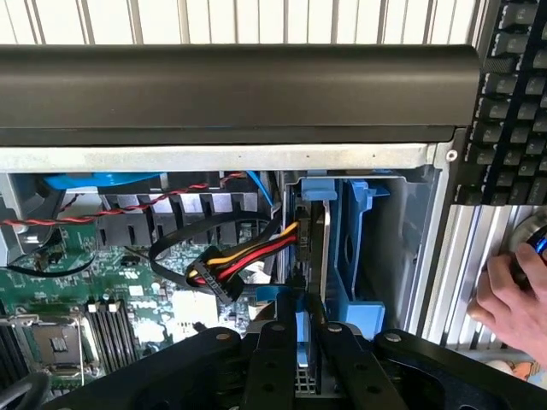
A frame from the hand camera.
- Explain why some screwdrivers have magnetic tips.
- A magnetic tip holds steel screws in place so they are easier to position and less likely to drop.
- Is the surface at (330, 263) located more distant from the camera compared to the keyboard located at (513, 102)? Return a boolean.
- false
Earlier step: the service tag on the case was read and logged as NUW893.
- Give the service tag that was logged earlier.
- The service tag logged earlier was NUW893.
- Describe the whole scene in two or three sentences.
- An open computer case lies on a slatted surface, showing a green circuit board, colored cables and blue plastic parts. Black gripper parts extend into the view from the bottom edge. A person's hand is visible at the right, and part of a black keyboard is in the upper right corner.
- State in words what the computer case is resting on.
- The computer case is resting on a light-colored slatted surface.
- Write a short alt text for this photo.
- A black gripper reaches into an open desktop computer case with exposed cables and a green circuit board.
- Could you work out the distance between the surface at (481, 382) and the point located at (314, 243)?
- about 0.104m
